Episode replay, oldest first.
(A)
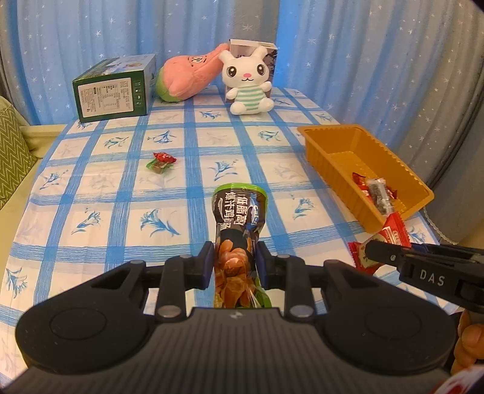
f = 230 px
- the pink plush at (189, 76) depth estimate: 55.2 cm
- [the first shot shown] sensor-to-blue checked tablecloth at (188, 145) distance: 45.7 cm
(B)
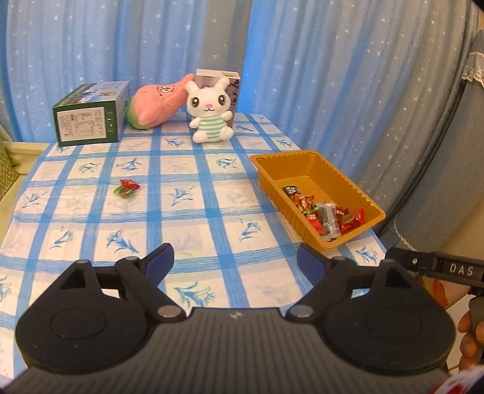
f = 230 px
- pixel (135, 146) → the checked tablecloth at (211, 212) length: 31.1 cm
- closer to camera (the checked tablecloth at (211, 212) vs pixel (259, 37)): the checked tablecloth at (211, 212)
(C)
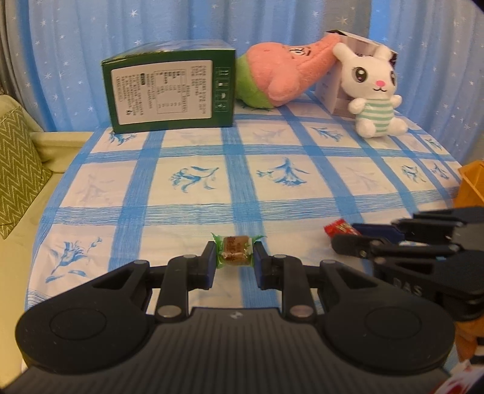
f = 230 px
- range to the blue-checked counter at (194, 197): 24.0 cm
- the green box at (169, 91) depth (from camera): 30.2 cm
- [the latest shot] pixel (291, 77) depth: 35.3 cm
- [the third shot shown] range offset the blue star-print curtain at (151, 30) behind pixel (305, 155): 21.2 cm
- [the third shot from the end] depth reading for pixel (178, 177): 39.3 cm
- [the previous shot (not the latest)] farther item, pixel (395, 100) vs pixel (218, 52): pixel (395, 100)
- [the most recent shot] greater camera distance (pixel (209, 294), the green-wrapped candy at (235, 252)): pixel (209, 294)
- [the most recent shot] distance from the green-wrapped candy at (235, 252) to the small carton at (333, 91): 43.2 cm
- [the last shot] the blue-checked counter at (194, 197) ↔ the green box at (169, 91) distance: 17.5 cm
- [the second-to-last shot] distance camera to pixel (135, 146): 57.1 cm
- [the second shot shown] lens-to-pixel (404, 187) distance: 108.8 cm
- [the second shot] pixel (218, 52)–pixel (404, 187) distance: 124.4 cm
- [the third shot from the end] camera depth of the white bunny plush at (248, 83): 52.8 cm
